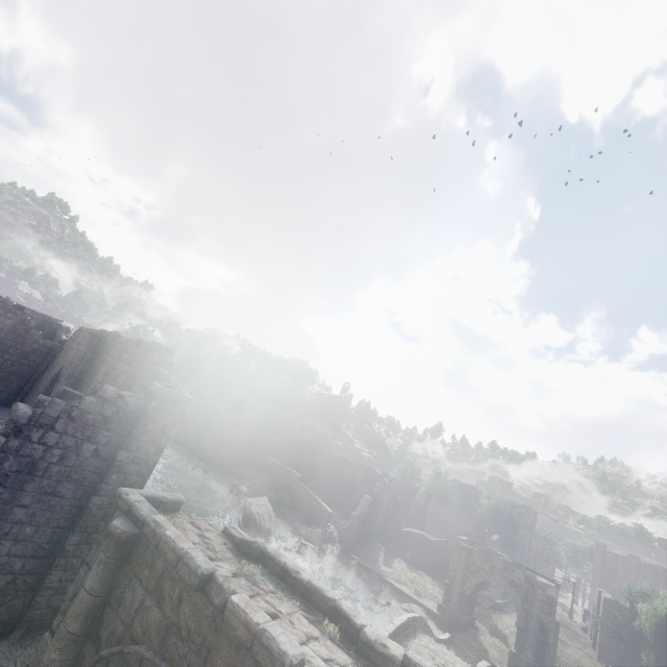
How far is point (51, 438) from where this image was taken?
966 cm

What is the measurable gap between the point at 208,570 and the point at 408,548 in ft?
143

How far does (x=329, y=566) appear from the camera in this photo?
3156cm

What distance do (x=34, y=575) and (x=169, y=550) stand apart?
23.7 feet

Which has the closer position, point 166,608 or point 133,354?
point 166,608

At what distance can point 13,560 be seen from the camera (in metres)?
9.24

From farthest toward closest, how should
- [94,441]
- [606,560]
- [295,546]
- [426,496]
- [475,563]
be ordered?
[606,560] → [426,496] → [295,546] → [475,563] → [94,441]

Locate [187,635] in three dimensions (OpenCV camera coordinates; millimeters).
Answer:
(-2290, 4718, 5215)

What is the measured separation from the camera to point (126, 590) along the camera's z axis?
20.5ft

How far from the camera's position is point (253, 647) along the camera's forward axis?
4.58 m

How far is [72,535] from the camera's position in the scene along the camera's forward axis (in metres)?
9.95

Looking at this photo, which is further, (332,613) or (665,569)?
(665,569)

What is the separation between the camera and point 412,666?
17.5 feet

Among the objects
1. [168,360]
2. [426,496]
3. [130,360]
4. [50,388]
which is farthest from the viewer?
[426,496]

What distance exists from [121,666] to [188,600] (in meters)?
1.62

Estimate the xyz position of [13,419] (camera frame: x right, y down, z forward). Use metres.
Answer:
(-8.65, 2.32, 9.00)

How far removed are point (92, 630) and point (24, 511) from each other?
521cm

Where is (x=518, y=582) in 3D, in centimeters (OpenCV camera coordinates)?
(1464, 1967, 2639)

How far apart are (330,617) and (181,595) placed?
2.77 metres

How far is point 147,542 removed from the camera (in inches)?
257

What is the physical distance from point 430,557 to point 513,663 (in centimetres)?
1563

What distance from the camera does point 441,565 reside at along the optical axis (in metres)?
38.8

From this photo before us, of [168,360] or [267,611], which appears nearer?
[267,611]
